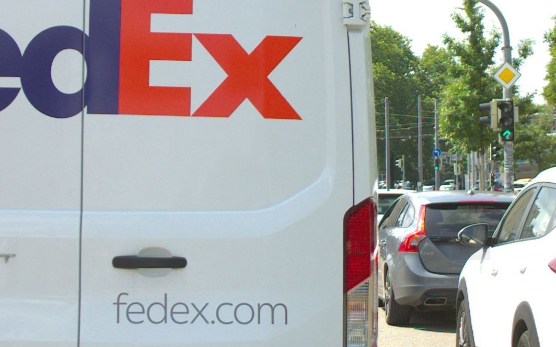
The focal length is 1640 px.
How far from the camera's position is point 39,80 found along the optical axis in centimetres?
527

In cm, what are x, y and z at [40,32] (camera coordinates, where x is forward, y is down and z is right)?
(528, -45, -77)

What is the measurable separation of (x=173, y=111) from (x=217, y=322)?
0.69 m

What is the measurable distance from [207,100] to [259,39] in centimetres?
26

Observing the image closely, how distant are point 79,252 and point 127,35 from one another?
2.34 feet

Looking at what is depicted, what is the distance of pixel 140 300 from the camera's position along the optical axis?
205 inches

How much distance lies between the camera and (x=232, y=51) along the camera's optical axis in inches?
208

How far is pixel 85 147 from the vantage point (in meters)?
5.25

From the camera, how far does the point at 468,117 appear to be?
41248 mm

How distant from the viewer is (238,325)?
5216mm

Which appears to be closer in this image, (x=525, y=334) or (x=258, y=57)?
(x=258, y=57)

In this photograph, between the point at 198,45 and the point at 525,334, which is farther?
the point at 525,334

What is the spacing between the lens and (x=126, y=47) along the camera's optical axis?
5277 millimetres

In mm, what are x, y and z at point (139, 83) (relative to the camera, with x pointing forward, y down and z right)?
(5294, -288, -446)

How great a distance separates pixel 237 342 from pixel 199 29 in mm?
1014

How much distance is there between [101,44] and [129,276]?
75cm

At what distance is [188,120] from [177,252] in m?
0.43

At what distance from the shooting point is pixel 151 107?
5283 mm

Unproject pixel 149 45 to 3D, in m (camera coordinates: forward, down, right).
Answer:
(5.27, -0.41, -0.41)

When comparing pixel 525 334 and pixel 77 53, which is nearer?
pixel 77 53

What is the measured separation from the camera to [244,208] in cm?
526
